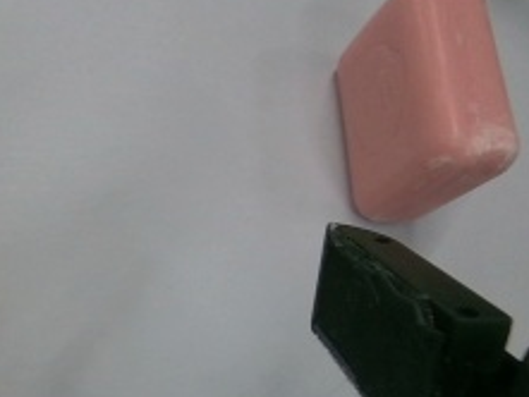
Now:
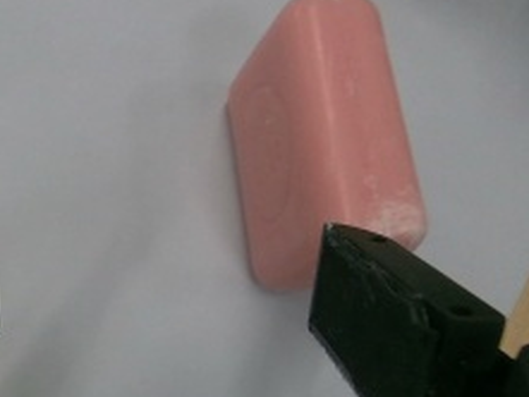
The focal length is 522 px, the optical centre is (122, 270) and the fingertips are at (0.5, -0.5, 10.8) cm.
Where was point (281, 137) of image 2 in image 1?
[394, 81]
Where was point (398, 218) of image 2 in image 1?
[496, 137]
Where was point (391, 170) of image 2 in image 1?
[491, 101]
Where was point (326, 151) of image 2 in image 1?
[437, 85]
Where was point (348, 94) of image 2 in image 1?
[457, 43]
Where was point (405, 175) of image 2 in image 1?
[502, 105]
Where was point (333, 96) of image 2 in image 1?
[445, 44]
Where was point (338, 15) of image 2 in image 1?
out of view
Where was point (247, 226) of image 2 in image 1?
[351, 166]
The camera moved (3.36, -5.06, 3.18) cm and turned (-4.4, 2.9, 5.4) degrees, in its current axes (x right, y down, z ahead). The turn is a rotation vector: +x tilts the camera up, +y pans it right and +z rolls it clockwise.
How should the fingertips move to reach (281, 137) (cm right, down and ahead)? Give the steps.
Same point in image 1: (394, 81)
Lens distortion: small
With the camera's turn undone = (394, 81) rotated by (4.4, -2.9, -5.4) degrees = (349, 15)
Shift in y = 15 - 137 = -122 px
Pixels from centre = 15 - 270 = -255 px
Depth = (focal length · move down - pixels from centre · move ahead) / shift = (522 · (-5.06) - (-255) · 3.18) / (-122) = (-2641.32 - (-810.9)) / (-122) = -1830.42 / (-122) = 15.0 cm
Right of the camera = (x - centre x) · depth / focal length = (281 - 122) · 15.0 / 522 = 4.6 cm
Down from the camera = (y - centre y) · depth / focal length = (137 - 270) · 15.0 / 522 = -3.8 cm
Offset = (right, down, depth) - fingertips = (4.6, -3.8, 15.0) - (0.5, -0.5, 10.8) = (4.1, -3.3, 4.2) cm
Between the fingers? no
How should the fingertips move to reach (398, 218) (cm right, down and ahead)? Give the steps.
Same point in image 1: (496, 137)
Lens distortion: small
With the camera's turn undone = (496, 137) rotated by (4.4, -2.9, -5.4) degrees = (450, 65)
Shift in y = 65 - 218 = -153 px
Pixels from centre = 65 - 270 = -205 px
Depth = (focal length · move down - pixels from centre · move ahead) / shift = (522 · (-5.06) - (-205) · 3.18) / (-153) = (-2641.32 - (-651.9)) / (-153) = -1989.42 / (-153) = 13.0 cm
Right of the camera = (x - centre x) · depth / focal length = (398 - 122) · 13.0 / 522 = 6.9 cm
Down from the camera = (y - centre y) · depth / focal length = (218 - 270) · 13.0 / 522 = -1.3 cm
Offset = (right, down, depth) - fingertips = (6.9, -1.3, 13.0) - (0.5, -0.5, 10.8) = (6.4, -0.8, 2.2) cm
Between the fingers? no
